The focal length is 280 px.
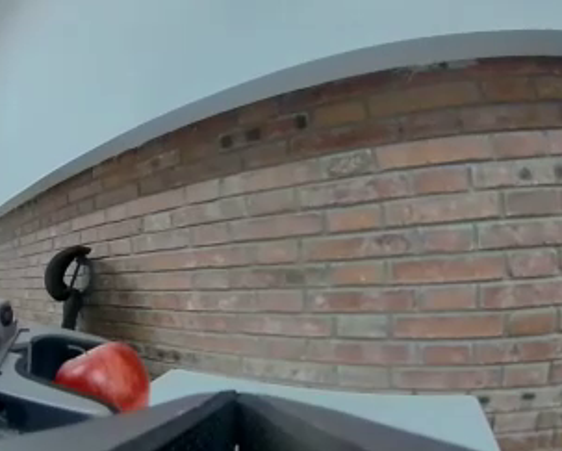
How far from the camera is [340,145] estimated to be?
58.4 centimetres

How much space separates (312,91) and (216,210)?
35.5 cm

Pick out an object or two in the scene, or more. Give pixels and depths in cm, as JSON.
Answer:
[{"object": "apple", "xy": [102, 373], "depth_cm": 16.8}]

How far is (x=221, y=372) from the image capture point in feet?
2.205

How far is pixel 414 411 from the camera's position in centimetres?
46.1

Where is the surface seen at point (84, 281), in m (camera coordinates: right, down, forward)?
(-0.637, 0.170, 0.772)

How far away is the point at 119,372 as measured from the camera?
6.90 inches

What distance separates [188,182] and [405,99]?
0.541 meters

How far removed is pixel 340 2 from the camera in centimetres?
44.2

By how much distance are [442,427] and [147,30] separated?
1.066 meters

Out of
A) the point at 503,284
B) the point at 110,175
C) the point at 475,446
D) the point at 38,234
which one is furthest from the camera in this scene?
the point at 38,234

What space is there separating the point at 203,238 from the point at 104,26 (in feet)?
2.290

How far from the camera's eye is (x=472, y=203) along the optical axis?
19.47 inches

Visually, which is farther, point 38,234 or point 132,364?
point 38,234

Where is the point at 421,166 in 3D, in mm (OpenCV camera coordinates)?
(276, -120, 529)

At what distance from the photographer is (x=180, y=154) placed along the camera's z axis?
2.351 ft

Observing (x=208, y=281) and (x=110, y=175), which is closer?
(x=208, y=281)

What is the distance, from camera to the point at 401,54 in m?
0.456
